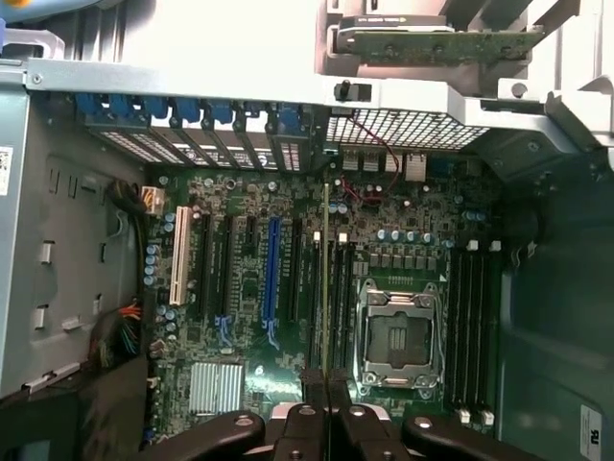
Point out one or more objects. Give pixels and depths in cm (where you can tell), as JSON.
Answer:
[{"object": "CPU socket", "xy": [398, 336], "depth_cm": 33.6}, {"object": "ram", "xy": [326, 278]}]

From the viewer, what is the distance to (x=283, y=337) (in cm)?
33.9

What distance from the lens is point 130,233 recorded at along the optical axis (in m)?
0.33

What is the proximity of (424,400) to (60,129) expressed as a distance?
349 millimetres

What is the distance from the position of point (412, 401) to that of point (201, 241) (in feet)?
0.78

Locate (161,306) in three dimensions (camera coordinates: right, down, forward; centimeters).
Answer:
(-12.8, 6.4, 33.5)

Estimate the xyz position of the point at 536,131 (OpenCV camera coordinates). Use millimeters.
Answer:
(131, -59, 213)

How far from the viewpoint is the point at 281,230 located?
1.129 feet

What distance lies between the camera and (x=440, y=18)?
28.9cm

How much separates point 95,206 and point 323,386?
0.23 m

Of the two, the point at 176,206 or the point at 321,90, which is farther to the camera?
the point at 176,206

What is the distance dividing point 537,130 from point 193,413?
337 millimetres

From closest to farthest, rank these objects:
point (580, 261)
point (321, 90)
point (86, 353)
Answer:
point (321, 90) → point (580, 261) → point (86, 353)

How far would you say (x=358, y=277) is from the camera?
342 mm

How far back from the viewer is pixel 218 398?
32.7 centimetres

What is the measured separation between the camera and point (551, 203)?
0.28m

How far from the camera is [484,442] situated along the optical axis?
3.22 inches
